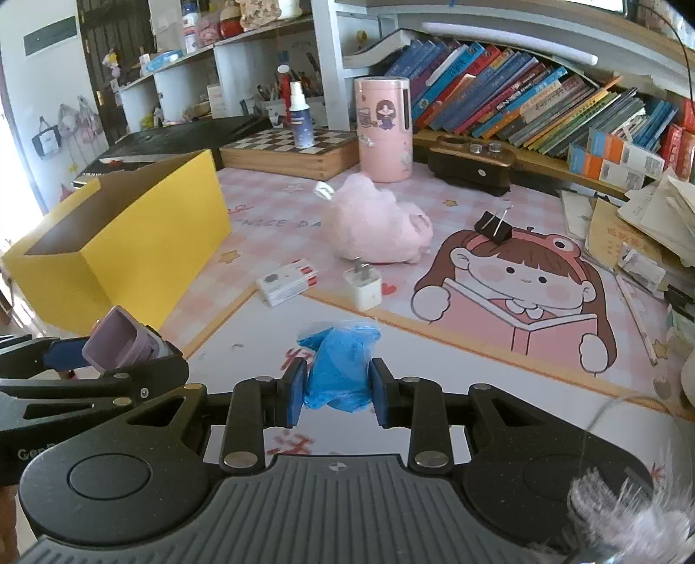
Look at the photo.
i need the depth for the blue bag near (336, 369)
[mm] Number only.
129

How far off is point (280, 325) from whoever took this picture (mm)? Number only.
277

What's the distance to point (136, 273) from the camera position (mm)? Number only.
251

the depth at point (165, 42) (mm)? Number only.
1002

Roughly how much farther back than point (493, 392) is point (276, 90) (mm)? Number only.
691

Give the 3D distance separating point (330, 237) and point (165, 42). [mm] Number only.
1486

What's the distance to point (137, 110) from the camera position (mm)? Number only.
1127

